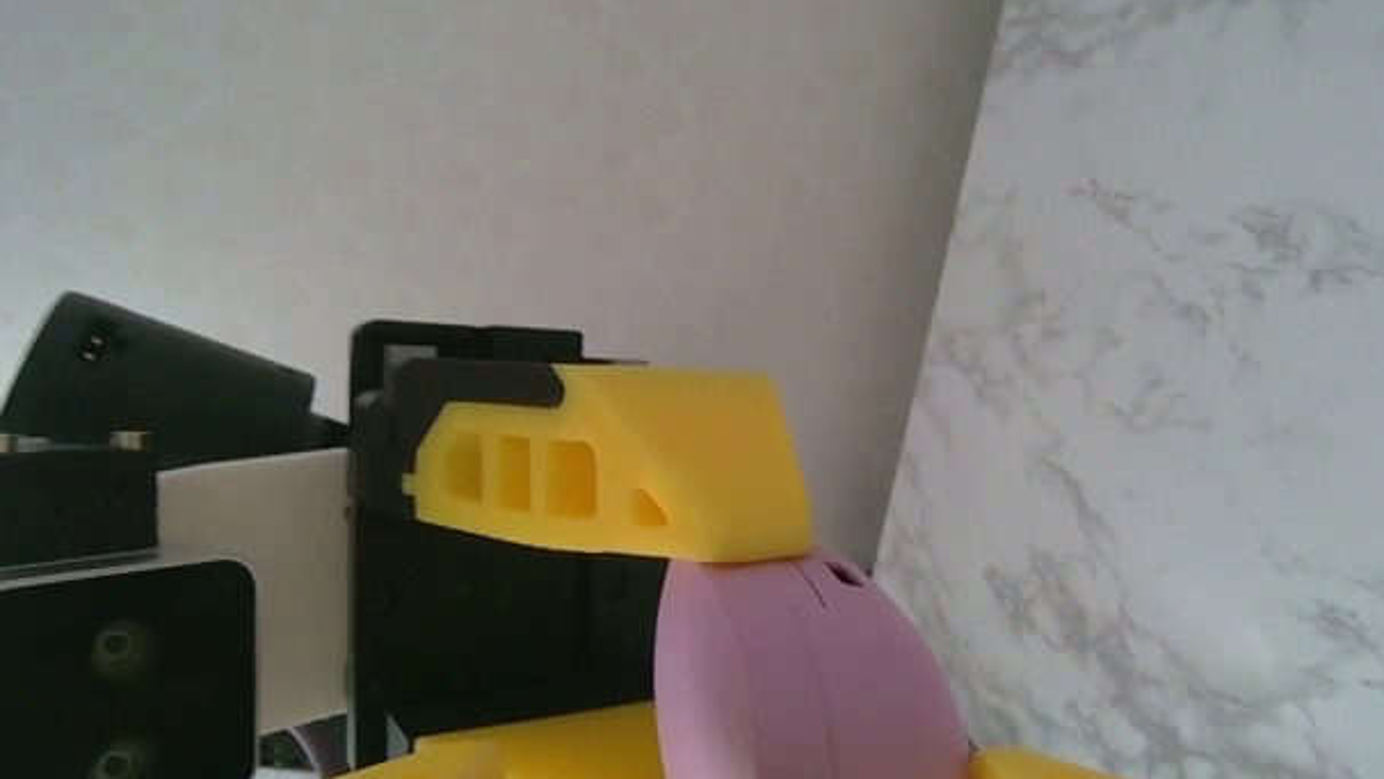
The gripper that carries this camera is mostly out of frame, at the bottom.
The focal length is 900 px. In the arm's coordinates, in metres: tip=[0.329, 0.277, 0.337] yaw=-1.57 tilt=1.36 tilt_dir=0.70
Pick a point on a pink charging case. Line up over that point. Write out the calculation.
Pink charging case: pixel (814, 748)
Where the gripper would land: (743, 773)
Offset right in the picture ≈ 0.013 m
Offset up in the picture ≈ 0.002 m
Picture right, in the arm's axes = (cos(yaw), sin(yaw)) = (cos(-1.57), sin(-1.57)) = (0.001, -1.000)
Picture up, in the arm's axes = (-sin(yaw), cos(yaw)) = (1.000, 0.001)
Move = offset right × picture right + offset up × picture up = 0.013 × (0.001, -1.000) + 0.002 × (1.000, 0.001) = (0.002, -0.013) m
Goal = tip + move = (0.329, 0.277) + (0.002, -0.013) = (0.331, 0.264) m
Distance to move = √(0.002² + (-0.013)²) = 0.013 m
Already lined up (within 0.02 m)? 0.013 < 0.02, so yes
